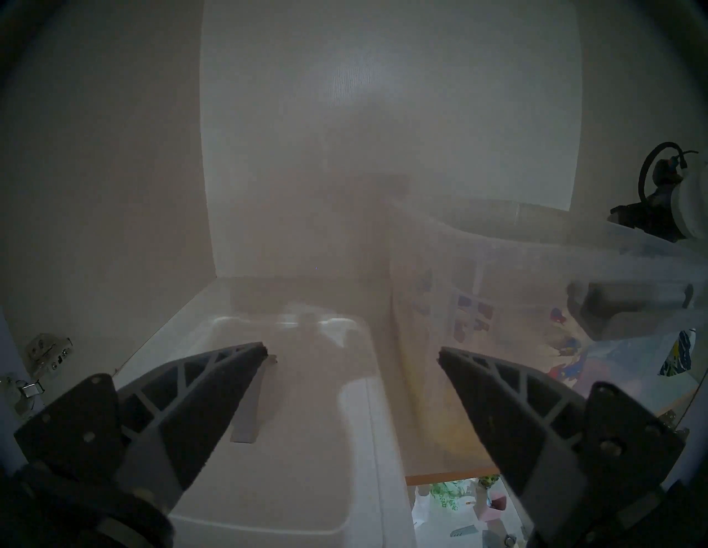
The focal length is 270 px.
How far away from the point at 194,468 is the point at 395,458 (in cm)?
22.6

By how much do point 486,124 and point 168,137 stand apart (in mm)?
681

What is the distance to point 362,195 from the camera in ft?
2.07

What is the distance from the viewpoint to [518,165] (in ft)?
2.07

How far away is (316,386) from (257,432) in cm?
9.0

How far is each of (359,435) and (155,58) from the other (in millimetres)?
636

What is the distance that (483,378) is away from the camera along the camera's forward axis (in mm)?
80

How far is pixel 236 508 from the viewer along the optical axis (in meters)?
0.18

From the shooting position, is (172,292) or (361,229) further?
(361,229)

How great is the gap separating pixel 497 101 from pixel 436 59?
0.575ft

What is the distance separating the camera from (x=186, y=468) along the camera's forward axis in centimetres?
6.1

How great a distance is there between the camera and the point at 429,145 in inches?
23.72

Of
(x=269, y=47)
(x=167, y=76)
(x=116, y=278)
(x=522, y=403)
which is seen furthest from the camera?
(x=269, y=47)

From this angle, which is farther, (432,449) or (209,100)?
(209,100)

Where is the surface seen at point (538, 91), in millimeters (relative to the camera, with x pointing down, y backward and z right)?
(-448, -563, 461)

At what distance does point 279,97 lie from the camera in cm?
54.5

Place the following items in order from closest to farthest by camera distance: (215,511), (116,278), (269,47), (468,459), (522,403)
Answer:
(522,403) < (215,511) < (468,459) < (116,278) < (269,47)

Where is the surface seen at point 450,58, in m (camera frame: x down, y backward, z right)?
(-0.481, -0.534, 0.221)

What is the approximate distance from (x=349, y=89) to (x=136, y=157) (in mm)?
438

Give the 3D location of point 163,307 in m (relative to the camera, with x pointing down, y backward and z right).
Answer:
(0.064, -0.458, -0.346)

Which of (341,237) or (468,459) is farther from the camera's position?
(341,237)

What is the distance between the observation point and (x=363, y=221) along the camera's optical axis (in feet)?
2.15

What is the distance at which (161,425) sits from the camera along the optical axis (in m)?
0.06
